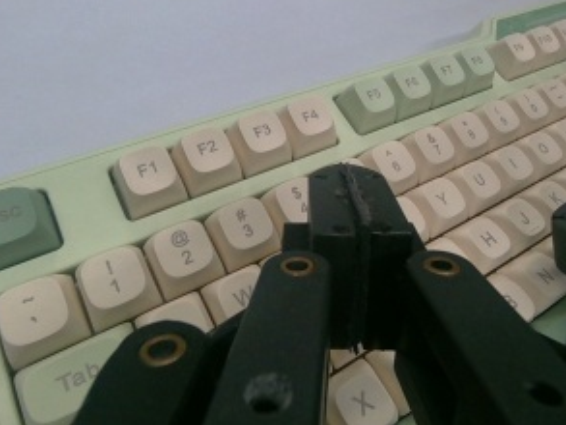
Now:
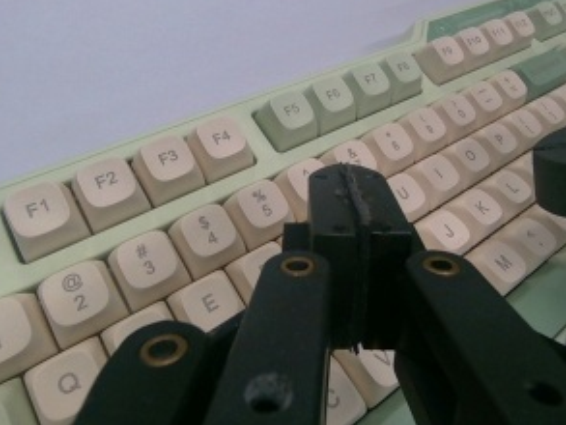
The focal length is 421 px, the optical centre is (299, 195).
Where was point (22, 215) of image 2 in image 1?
[134, 174]
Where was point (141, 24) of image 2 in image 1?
[216, 12]
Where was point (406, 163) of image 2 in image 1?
[481, 152]
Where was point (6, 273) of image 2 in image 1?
[116, 227]
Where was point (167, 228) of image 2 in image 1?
[259, 196]
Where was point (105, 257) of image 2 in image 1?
[203, 220]
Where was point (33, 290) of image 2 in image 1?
[140, 245]
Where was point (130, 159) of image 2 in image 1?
[227, 130]
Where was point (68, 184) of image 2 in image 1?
[170, 150]
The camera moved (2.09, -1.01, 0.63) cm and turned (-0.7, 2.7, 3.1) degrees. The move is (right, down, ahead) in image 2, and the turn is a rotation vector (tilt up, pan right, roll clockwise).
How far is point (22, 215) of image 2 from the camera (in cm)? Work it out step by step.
In image 1: (134, 174)
Lens distortion: small
With the camera's turn undone = (134, 174) rotated by (0.7, -2.7, -3.1) degrees = (110, 178)
Shift in x = 110 - 22 = 88 px
Pixels from centre = 110 - 299 = -189 px
Depth = (focal length * move right - pixels from centre * move ahead) / shift = (421 * 2.09 - (-189) * 0.63) / 88 = (879.89 - (-119.07)) / 88 = 998.96 / 88 = 11.4 cm
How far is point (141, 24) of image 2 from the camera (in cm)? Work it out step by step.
In image 1: (216, 12)
Lens distortion: small
With the camera's turn undone = (216, 12) rotated by (0.7, -2.7, -3.1) degrees = (185, 9)
Shift in x = 185 - 141 = 44 px
Pixels from centre = 185 - 299 = -114 px
Depth = (focal length * move right - pixels from centre * move ahead) / shift = (421 * 2.09 - (-114) * 0.63) / 44 = (879.89 - (-71.82)) / 44 = 951.71 / 44 = 21.6 cm
